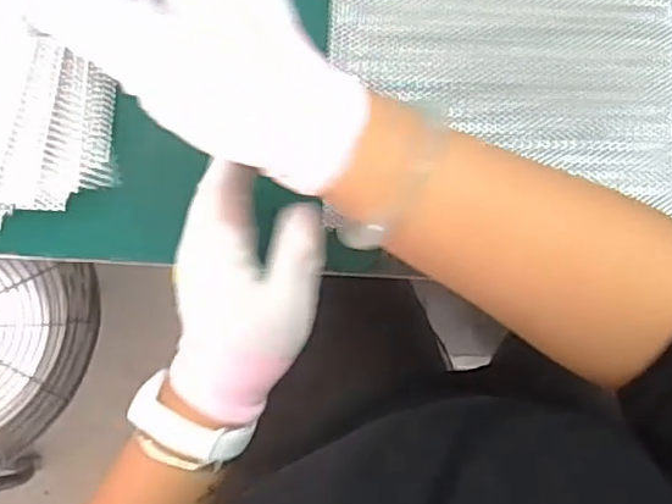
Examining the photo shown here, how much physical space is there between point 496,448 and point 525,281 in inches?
2.95

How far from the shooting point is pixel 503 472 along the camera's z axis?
284 millimetres

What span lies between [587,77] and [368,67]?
0.155 meters

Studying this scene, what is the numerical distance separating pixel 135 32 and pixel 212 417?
8.48 inches

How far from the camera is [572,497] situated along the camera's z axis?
0.856 feet

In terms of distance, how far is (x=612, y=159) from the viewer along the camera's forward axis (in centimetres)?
45.6

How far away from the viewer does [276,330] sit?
384mm

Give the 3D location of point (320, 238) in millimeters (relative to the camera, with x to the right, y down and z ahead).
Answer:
(-7, -8, 370)

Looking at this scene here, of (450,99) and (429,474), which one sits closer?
(429,474)

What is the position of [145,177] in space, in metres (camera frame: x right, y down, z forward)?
(-0.128, -0.052, 0.491)

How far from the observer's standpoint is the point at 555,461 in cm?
28.1

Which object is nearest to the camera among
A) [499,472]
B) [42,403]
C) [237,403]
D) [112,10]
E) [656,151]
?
[112,10]

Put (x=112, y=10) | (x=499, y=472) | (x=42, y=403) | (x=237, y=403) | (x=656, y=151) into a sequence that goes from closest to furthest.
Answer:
(x=112, y=10)
(x=499, y=472)
(x=237, y=403)
(x=656, y=151)
(x=42, y=403)

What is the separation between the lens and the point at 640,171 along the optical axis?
1.476 ft

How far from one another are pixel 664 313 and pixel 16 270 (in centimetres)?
92.8

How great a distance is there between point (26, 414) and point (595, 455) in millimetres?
963

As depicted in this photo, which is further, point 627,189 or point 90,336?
point 90,336

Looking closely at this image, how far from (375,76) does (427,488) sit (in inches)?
11.24

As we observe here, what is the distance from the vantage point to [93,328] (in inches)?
43.33

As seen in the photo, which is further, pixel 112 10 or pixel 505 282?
pixel 505 282

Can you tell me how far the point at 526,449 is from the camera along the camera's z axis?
0.294 m

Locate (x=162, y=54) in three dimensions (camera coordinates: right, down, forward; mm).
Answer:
(-64, -75, 266)

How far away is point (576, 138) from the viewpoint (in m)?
0.463
